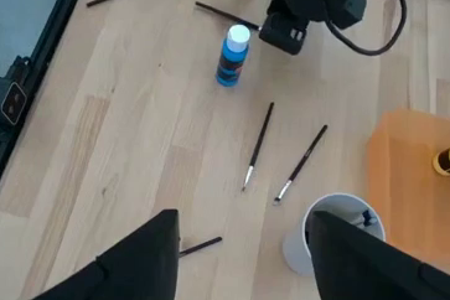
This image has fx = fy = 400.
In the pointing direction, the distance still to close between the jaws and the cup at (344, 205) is 28.1 centimeters.
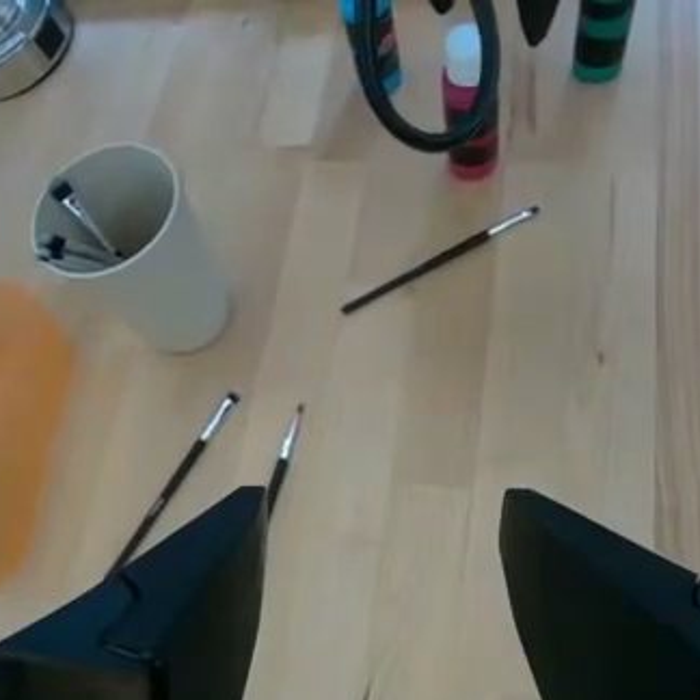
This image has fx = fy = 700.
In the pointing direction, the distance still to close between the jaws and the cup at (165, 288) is 28.8 centimeters.
